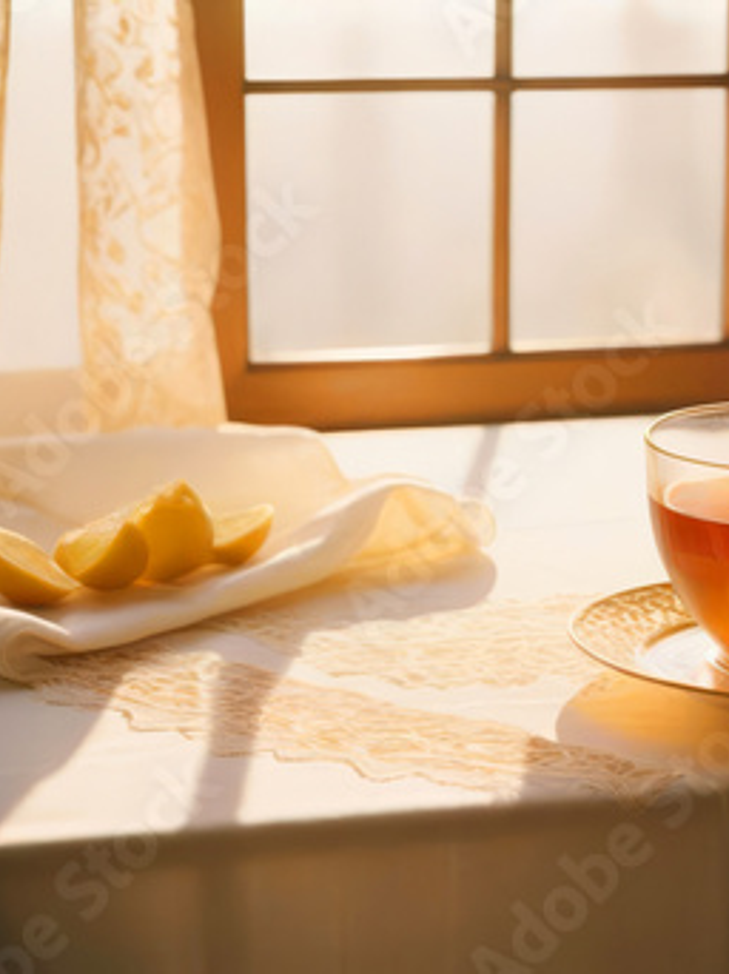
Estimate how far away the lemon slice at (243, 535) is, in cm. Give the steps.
Opposite edges: (211, 522), (273, 522)
Physical span ≈ 4.0 cm
Span in the image = 273 − 211 = 62 px
Focal length ≈ 1840 px
Depth = focal length × physical span ÷ span in the image = 1840 × 4.0 ÷ 62 = 118.7 cm
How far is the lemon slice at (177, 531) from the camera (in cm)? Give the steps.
Opposite edges: (164, 486), (183, 576)
Physical span ≈ 5.8 cm
Span in the image = √((183 − 164)² + (576 − 486)²) = 92 px
Depth = focal length × physical span ÷ span in the image = 1840 × 5.8 ÷ 92 = 116.0 cm
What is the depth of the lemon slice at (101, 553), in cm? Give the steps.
Opposite edges: (53, 553), (149, 553)
Physical span ≈ 5.9 cm
Span in the image = 149 − 53 = 96 px
Depth = focal length × physical span ÷ span in the image = 1840 × 5.9 ÷ 96 = 113.1 cm
